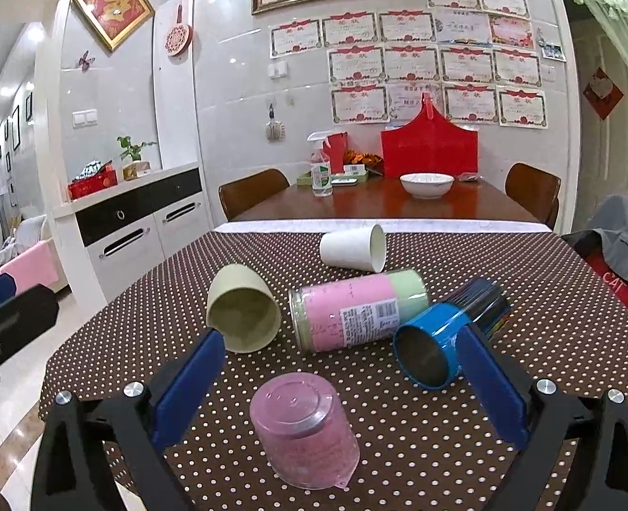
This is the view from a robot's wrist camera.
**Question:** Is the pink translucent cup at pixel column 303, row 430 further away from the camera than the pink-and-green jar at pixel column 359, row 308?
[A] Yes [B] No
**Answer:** [B] No

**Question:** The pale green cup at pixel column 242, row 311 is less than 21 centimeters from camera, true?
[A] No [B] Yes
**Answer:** [A] No

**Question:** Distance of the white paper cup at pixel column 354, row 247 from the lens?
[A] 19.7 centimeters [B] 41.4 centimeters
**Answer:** [B] 41.4 centimeters

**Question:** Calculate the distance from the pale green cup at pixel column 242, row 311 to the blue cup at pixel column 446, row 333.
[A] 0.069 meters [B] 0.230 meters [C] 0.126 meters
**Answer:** [B] 0.230 meters

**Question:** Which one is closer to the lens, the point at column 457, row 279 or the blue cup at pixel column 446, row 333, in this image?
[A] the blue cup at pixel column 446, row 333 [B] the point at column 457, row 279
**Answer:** [A] the blue cup at pixel column 446, row 333

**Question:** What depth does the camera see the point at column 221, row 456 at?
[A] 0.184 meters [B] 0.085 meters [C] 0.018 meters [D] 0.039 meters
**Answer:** [A] 0.184 meters

